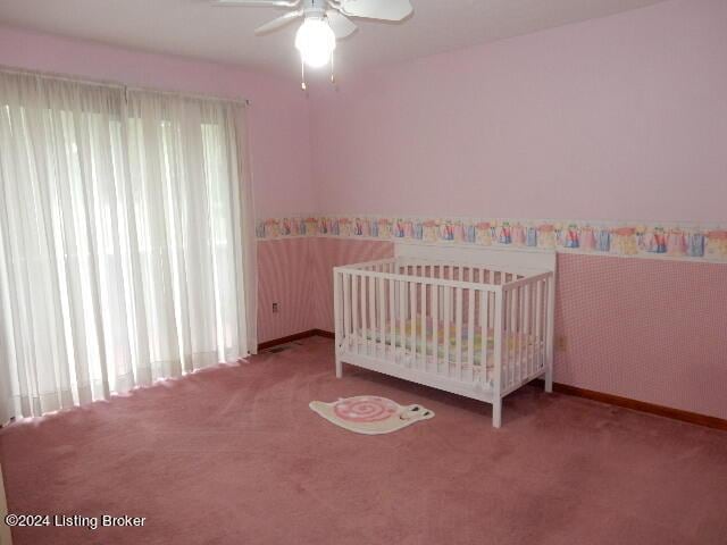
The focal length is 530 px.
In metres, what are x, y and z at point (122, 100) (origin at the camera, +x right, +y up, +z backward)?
(-1.60, 1.14, -3.53)

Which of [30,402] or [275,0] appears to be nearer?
[275,0]

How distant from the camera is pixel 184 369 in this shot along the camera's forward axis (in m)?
4.04

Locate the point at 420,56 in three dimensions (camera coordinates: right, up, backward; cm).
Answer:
(42, 160, -393)

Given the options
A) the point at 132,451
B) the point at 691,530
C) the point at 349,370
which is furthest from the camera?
the point at 349,370

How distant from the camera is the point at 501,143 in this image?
3.64 m

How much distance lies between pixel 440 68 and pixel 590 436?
2.67 m

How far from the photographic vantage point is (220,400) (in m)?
3.54

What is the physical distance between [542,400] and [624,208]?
130 centimetres

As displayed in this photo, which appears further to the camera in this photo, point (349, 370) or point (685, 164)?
point (349, 370)

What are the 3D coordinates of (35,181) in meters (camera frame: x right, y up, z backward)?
(-1.96, 0.55, -3.18)

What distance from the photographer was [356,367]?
417 centimetres

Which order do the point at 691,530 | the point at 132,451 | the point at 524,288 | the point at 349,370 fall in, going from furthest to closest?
the point at 349,370
the point at 524,288
the point at 132,451
the point at 691,530

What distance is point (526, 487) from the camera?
244 cm

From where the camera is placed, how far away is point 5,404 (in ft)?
10.5

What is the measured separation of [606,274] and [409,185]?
1645 mm

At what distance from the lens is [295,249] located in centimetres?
489

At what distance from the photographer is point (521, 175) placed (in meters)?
3.57

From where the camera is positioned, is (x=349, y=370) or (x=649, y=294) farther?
(x=349, y=370)

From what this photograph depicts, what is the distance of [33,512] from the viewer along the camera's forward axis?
2.33m

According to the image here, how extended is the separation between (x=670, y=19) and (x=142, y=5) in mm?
2804

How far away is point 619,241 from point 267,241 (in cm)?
278

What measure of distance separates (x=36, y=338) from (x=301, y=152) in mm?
2621
